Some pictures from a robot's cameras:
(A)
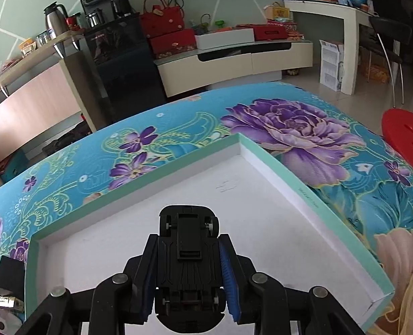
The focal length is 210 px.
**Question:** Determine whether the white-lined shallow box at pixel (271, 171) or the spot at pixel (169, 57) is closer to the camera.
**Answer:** the white-lined shallow box at pixel (271, 171)

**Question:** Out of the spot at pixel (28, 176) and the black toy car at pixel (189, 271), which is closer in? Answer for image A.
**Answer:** the black toy car at pixel (189, 271)

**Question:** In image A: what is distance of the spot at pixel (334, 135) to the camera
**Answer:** 25.5 centimeters

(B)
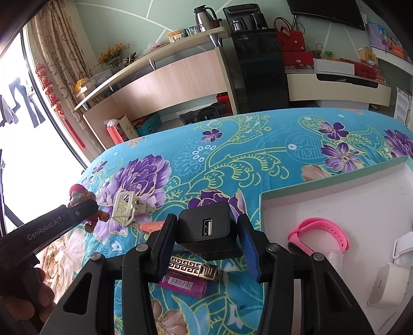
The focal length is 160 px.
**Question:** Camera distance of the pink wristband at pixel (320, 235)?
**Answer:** 12.4 centimeters

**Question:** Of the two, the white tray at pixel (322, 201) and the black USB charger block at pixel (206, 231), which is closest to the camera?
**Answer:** the black USB charger block

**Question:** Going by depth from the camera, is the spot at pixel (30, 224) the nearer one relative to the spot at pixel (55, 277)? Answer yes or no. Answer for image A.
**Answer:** no

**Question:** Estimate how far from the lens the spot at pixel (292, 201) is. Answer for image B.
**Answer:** 16.0 centimeters

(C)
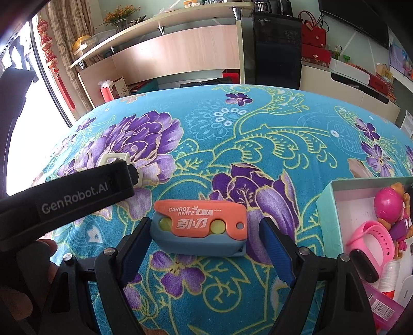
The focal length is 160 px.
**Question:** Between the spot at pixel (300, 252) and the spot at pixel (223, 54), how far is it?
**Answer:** 133.9 centimeters

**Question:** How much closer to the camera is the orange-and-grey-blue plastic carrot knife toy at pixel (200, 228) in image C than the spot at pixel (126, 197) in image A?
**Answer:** 11.6 centimeters

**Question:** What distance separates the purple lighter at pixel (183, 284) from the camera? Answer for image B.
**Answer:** 13.1 centimeters

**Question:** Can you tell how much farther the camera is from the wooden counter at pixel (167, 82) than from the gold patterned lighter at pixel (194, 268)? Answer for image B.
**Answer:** 106.9 centimeters

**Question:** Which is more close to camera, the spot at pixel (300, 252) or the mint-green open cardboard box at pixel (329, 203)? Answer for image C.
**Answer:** the spot at pixel (300, 252)

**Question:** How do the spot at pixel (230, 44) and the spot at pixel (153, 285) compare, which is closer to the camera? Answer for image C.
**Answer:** the spot at pixel (153, 285)

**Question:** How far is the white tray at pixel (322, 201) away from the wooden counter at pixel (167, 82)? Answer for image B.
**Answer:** 144.9 centimeters

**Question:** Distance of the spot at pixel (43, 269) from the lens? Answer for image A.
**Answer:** 16.5 centimeters

